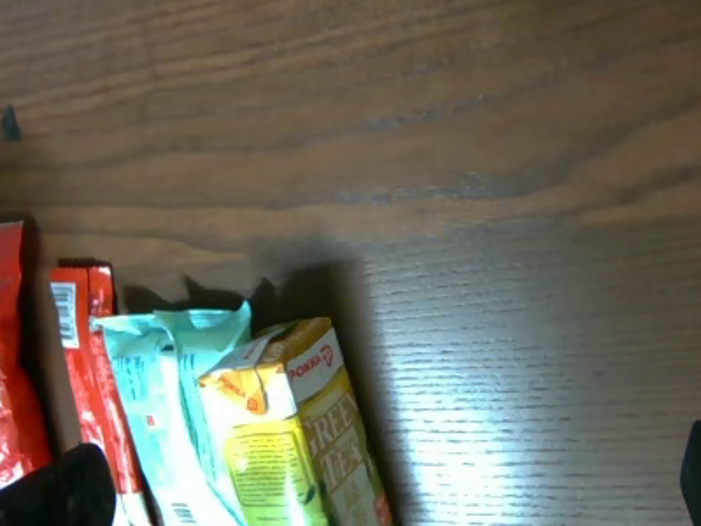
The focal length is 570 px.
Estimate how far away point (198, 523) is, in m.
0.275
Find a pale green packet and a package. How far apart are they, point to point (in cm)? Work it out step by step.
Pale green packet: at (167, 346), depth ≈ 25.3 cm
Package: at (276, 390), depth ≈ 20.8 cm
Gap in the image plane ≈ 5.8 cm
Depth gap = 25.3 − 20.8 = 4.5 cm
Total distance = √(gap in the image plane² + depth gap²) = √(5.8² + 4.5²) = 7.3 cm
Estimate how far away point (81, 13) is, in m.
0.253
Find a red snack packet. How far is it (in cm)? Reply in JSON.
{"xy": [81, 286], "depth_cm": 28.1}
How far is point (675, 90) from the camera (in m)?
0.200
